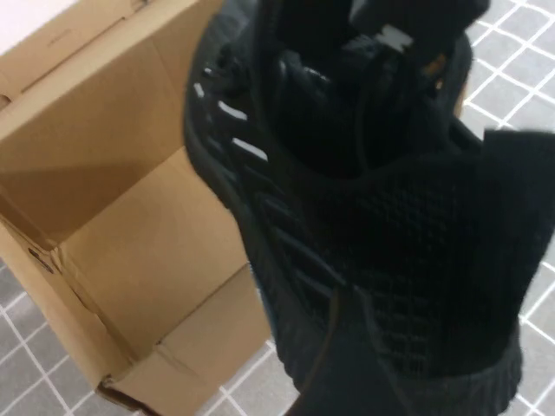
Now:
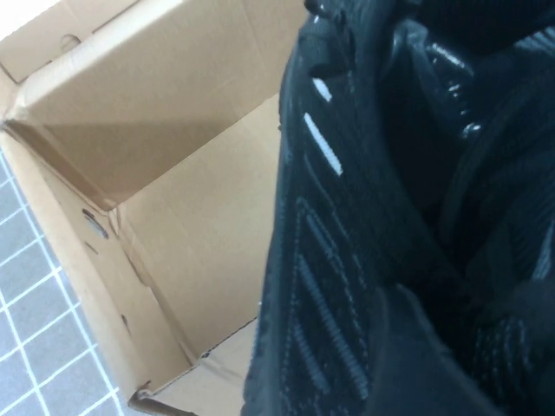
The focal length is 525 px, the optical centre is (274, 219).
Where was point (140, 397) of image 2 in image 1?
[105, 385]
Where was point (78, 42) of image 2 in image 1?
[8, 101]
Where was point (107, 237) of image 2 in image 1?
[52, 273]
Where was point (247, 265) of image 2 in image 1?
[184, 283]
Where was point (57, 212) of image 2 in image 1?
[12, 247]
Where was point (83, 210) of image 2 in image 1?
[29, 249]
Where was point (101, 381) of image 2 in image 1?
[59, 405]
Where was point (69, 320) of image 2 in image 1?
[21, 353]
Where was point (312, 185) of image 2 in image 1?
[229, 183]
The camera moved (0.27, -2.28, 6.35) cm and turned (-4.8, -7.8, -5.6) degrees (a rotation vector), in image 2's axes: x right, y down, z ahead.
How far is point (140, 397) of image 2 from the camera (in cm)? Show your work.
In image 1: (105, 385)
Lens distortion: small
Corrected for the turn = (105, 385) rotated by (4.8, 7.8, 5.6) degrees = (171, 320)
Shift in y = 320 − 397 = -77 px
Pixels from centre = 320 − 219 = 101 px
Depth = (focal length × move down − pixels from centre × move ahead) / shift = (525 × (-2.28) − 101 × 6.35) / (-77) = (-1197 − 641.35) / (-77) = -1838.35 / (-77) = 23.9 cm
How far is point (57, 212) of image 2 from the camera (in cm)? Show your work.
In image 1: (12, 247)
Lens distortion: small
Corrected for the turn = (12, 247) rotated by (4.8, 7.8, 5.6) degrees = (97, 182)
Shift in x = 97 − 57 = 40 px
Pixels from centre = 97 − 274 = -177 px
Depth = (focal length × move right − pixels from centre × move ahead) / shift = (525 × 0.27 − (-177) × 6.35) / 40 = (141.75 − (-1123.95)) / 40 = 1265.7 / 40 = 31.6 cm
